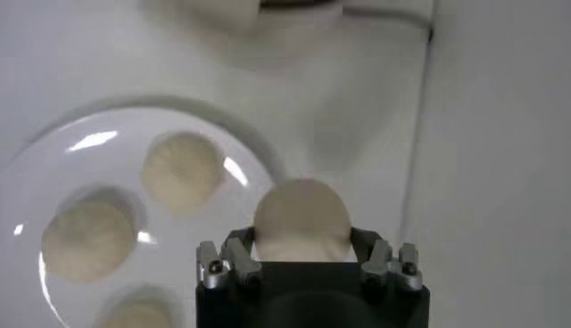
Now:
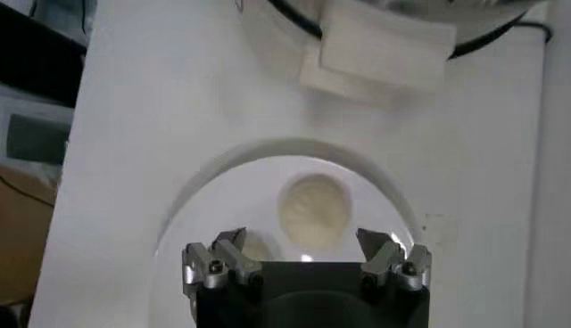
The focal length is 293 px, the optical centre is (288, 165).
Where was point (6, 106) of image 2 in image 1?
out of view
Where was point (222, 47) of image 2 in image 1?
[118, 23]
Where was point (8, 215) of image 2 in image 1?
out of view
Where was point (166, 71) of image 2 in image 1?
[54, 28]
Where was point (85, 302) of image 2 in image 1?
out of view
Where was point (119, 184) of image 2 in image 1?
out of view
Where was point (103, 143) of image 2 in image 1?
out of view
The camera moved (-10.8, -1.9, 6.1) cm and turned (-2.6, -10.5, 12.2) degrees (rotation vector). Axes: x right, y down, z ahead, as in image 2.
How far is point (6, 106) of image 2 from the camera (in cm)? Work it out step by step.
Same point in image 1: out of view, so can't triangulate
Depth ≈ 78.1 cm
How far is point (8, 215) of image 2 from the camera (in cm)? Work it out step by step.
Same point in image 1: out of view, so can't triangulate
Depth ≈ 81.4 cm
